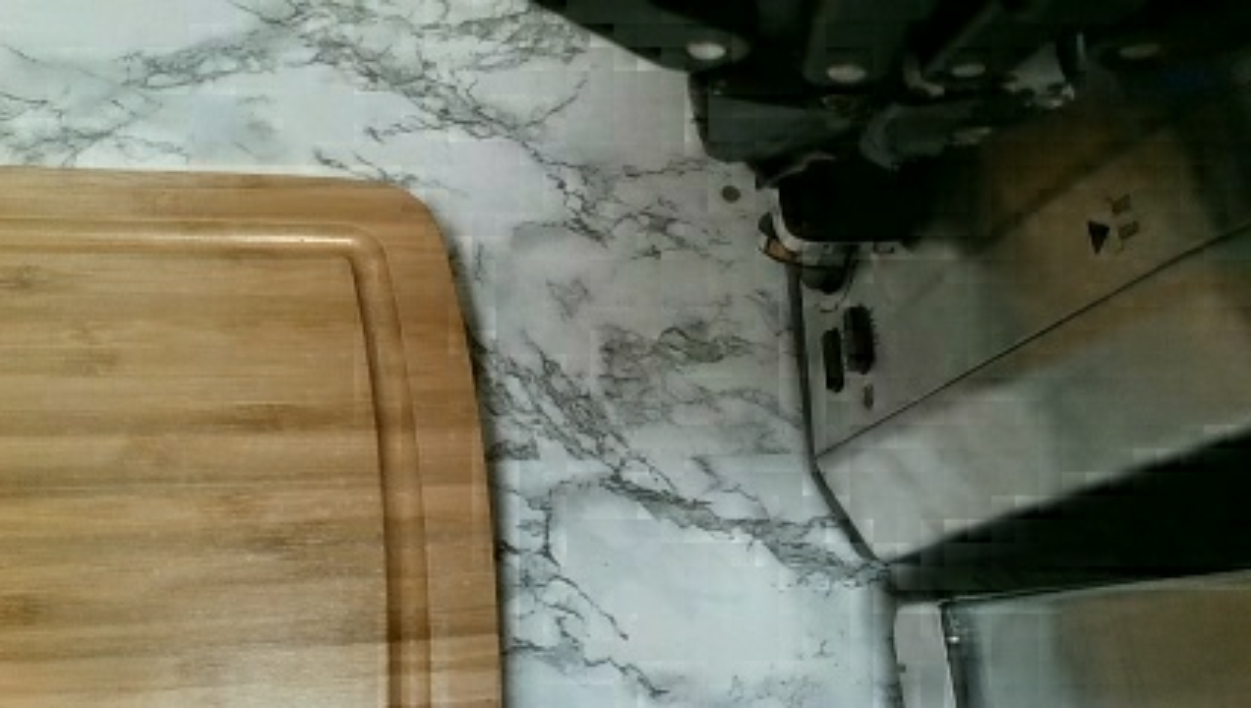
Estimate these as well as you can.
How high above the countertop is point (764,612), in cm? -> Its height is 0.0 cm.
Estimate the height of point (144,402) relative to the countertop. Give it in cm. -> Its height is 1.9 cm.
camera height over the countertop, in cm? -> The camera is at 25.3 cm.
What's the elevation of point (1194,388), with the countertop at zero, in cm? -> It's 14.1 cm up.
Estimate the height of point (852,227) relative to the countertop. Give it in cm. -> Its height is 8.7 cm.
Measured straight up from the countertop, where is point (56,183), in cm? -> Its height is 1.9 cm.
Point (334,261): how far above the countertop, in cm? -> It's 1.9 cm up.
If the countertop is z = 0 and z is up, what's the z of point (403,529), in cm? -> Its height is 1.7 cm.
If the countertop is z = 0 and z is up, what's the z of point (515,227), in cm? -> Its height is 0.0 cm.
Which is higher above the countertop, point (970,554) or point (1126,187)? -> Point (1126,187) is higher.
